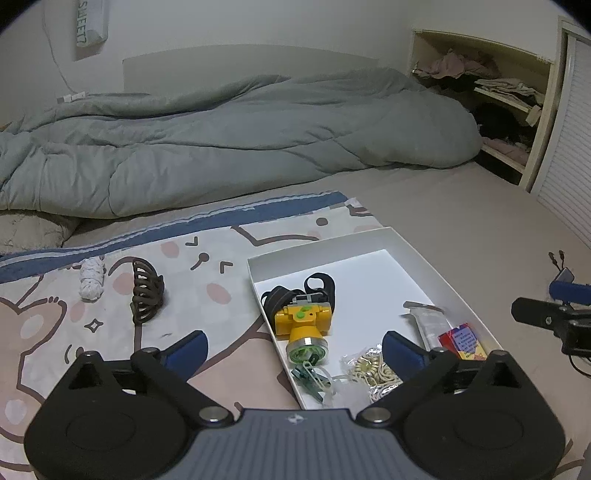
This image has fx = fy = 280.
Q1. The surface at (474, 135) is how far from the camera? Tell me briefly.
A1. Looks like 898 millimeters.

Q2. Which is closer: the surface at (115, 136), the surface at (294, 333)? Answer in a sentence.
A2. It looks like the surface at (294, 333) is nearer.

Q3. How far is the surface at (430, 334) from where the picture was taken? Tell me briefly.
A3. Approximately 338 millimeters.

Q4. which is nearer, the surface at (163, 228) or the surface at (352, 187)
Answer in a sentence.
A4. The surface at (163, 228) is nearer.

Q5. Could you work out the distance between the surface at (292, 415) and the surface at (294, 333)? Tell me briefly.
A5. 266 millimeters

